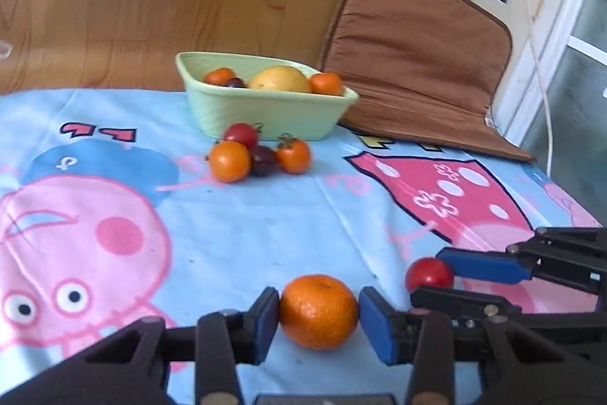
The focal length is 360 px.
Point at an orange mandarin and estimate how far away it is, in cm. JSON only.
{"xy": [318, 317], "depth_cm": 13.9}
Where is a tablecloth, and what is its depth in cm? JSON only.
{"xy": [230, 229], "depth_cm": 22.2}
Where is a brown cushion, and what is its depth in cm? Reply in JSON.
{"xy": [416, 56], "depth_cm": 52.6}
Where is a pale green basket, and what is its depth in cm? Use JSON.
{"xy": [268, 114], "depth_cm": 30.9}
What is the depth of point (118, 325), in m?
0.145
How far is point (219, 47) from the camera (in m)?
0.439
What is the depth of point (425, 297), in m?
0.179
